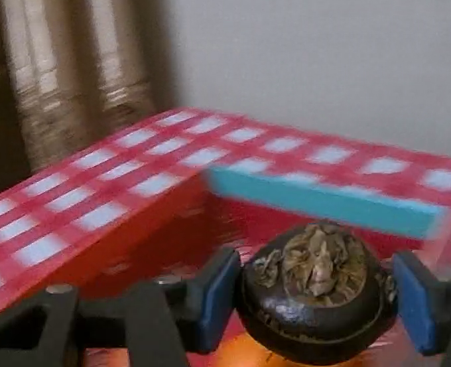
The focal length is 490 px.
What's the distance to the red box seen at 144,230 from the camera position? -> about 29.1 cm
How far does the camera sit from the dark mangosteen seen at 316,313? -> about 11.0 cm
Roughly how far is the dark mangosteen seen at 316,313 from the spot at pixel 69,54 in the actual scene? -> about 60.9 cm
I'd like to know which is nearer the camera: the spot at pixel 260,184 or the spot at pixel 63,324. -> the spot at pixel 63,324
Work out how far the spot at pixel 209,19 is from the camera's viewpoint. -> about 59.1 cm
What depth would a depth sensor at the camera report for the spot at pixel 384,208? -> about 25.5 cm
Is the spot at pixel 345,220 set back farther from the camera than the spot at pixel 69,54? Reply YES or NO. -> NO
